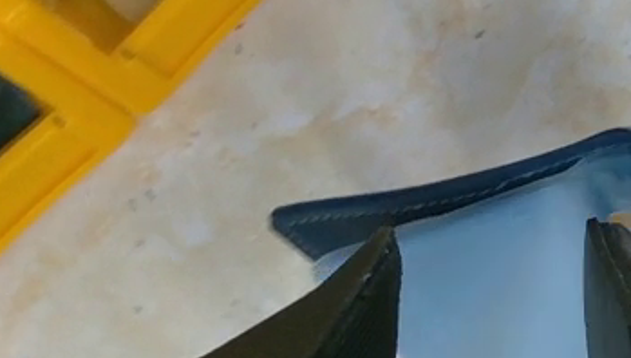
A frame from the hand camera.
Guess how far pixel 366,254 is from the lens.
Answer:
It's roughly 12.6 centimeters from the lens.
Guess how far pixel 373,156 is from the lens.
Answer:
It's roughly 32.6 centimeters from the lens.
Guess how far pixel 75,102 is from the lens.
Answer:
It's roughly 26.2 centimeters from the lens.
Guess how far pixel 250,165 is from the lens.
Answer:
It's roughly 32.3 centimeters from the lens.
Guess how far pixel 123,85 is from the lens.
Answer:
It's roughly 26.9 centimeters from the lens.
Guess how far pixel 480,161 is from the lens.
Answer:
It's roughly 33.0 centimeters from the lens.
